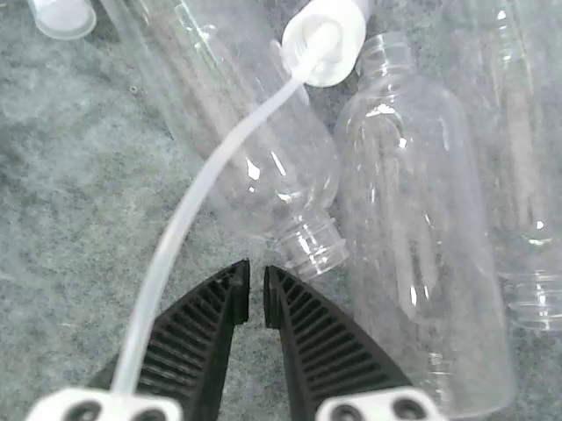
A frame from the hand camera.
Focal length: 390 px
does the thin tube at <201, 201> sit further than 20 centimetres away from the lens
a) Yes b) No
b)
does the surface at <265, 81> sit further than 20 centimetres away from the lens
a) Yes b) No
b)
does the surface at <356, 146> sit further than 37 centimetres away from the lens
a) Yes b) No
b)
does the surface at <46, 26> sit further than 7 centimetres away from the lens
a) No b) Yes
b)
does the surface at <373, 311> sit further than 35 centimetres away from the lens
a) Yes b) No
b)
does the surface at <119, 124> sit further than 20 centimetres away from the lens
a) No b) Yes
a)
